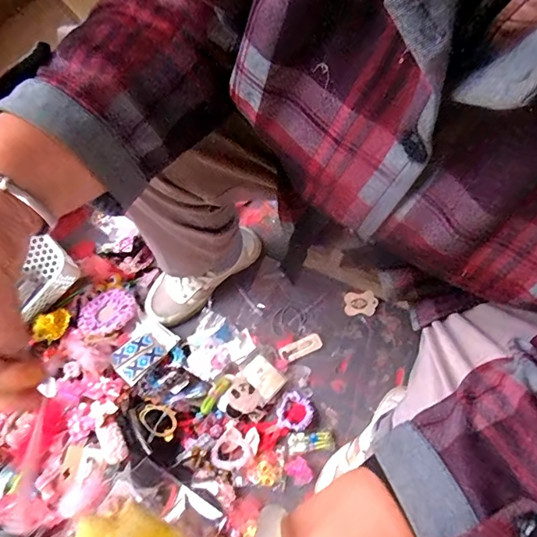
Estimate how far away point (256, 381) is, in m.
0.714
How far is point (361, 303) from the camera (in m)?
0.769
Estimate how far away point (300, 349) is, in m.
0.754
